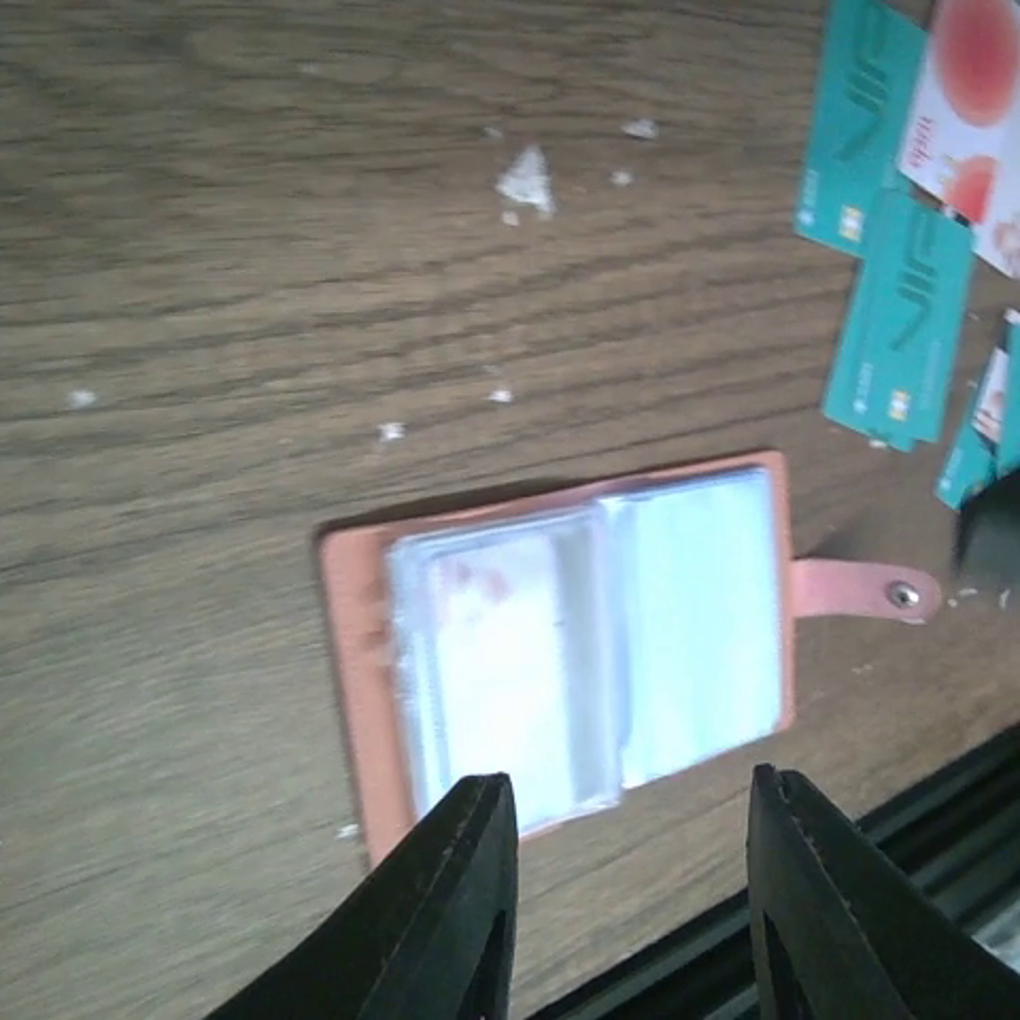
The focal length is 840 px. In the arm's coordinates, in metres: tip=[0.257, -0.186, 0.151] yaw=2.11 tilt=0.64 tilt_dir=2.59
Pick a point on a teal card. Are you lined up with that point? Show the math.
Teal card: pixel (872, 43)
Going straight down, the gripper lands at: (325, 585)
Offset right in the picture: about 0.195 m
Offset up in the picture: about 0.168 m
Picture right, in the arm's axes = (cos(yaw), sin(yaw)) = (cos(2.11), sin(2.11)) = (-0.513, 0.858)
Picture up, in the arm's axes = (-sin(yaw), cos(yaw)) = (-0.858, -0.513)
Move = offset right * picture right + offset up * picture up = 0.195 * (-0.513, 0.858) + 0.168 * (-0.858, -0.513) = (-0.244, 0.081) m
New position = tip + move = (0.257, -0.186) + (-0.244, 0.081) = (0.013, -0.105) m
Length of the move = sqrt((-0.244)^2 + 0.081^2) = 0.257 m
Lined up (within 0.02 m)? 0.257 >= 0.02, so no
